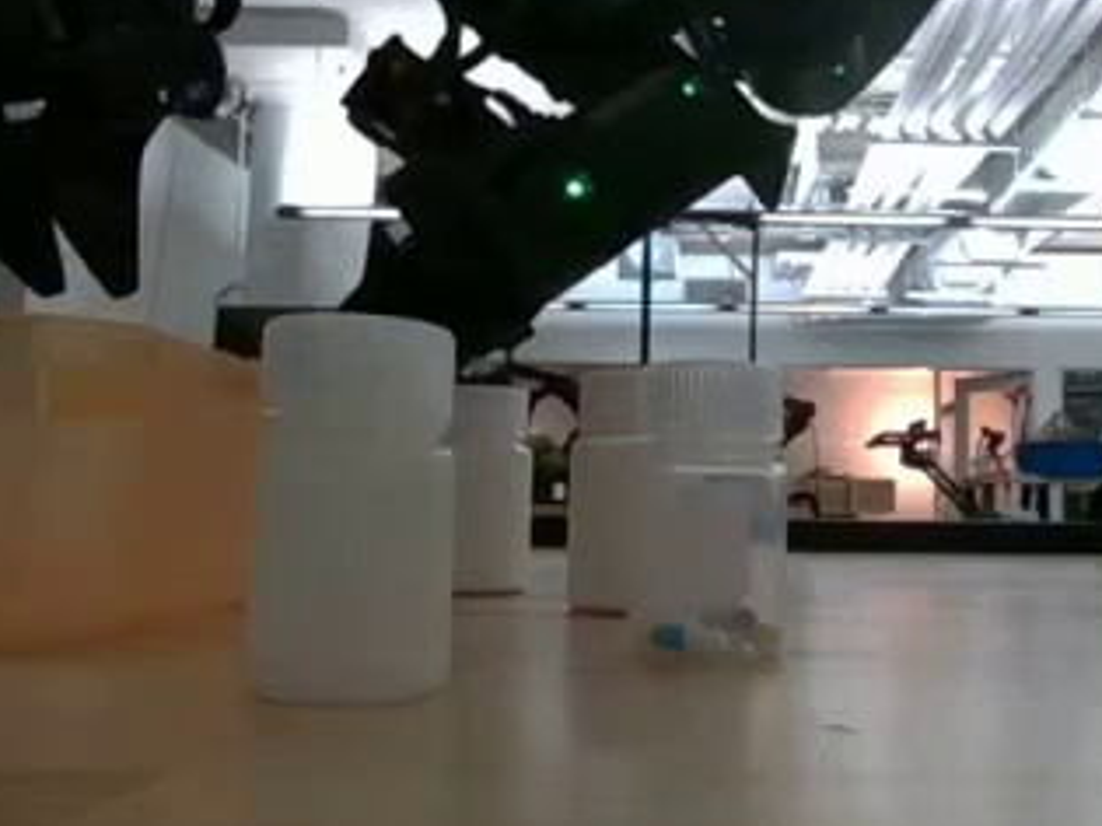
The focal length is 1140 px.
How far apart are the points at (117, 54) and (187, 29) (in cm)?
2.9
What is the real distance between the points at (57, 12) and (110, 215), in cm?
7.6
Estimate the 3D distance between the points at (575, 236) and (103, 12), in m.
0.20
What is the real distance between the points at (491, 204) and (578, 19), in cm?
12.2
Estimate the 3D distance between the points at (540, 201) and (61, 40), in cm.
16.3
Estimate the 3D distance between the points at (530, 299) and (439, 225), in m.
0.04
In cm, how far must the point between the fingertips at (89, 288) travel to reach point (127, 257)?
3.7
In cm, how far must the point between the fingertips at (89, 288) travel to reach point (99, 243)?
4.4
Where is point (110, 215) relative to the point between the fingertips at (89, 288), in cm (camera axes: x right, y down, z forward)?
2.7, -2.5, -3.5
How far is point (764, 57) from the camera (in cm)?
43.2
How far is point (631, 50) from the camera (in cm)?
46.2
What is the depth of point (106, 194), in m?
0.43
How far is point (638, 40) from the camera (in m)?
0.46
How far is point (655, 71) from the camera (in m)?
0.44
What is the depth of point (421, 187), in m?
0.35
